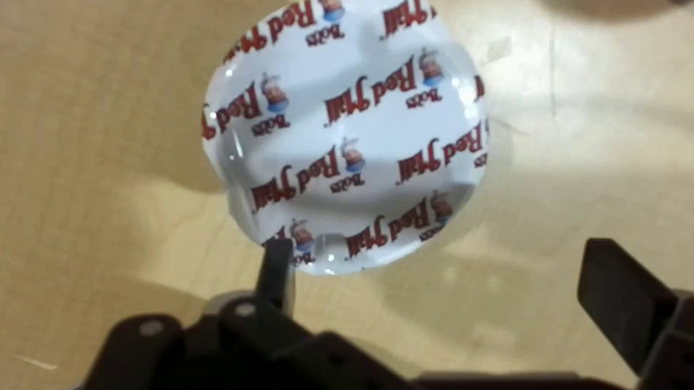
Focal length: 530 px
Please tell me the depth of the light tan table seen at (56, 127) as seen from the camera. Use millimeters. Answer in JSON. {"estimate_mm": 241}
Please tell me the depth of the yogurt cup seen at (345, 127) as seen from the camera. Use millimeters. Answer in JSON. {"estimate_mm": 177}
Please tell me the depth of the surface at (425, 111) as seen from the camera. Use millimeters. Answer in JSON. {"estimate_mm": 180}
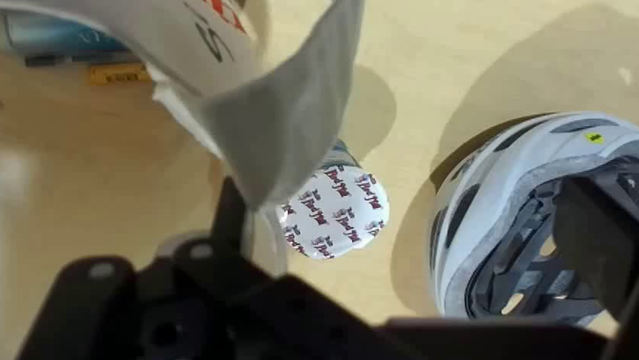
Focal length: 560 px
Please tell me the depth of the yogurt seen at (341, 215) as seen from the camera. Use millimeters. Answer in JSON. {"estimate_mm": 492}
Please tell me the depth of the surface at (284, 281) as seen from the camera. Use millimeters. Answer in JSON. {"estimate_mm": 99}
Please tell me the depth of the surface at (345, 217) as seen from the camera. Use millimeters. Answer in JSON. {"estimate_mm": 493}
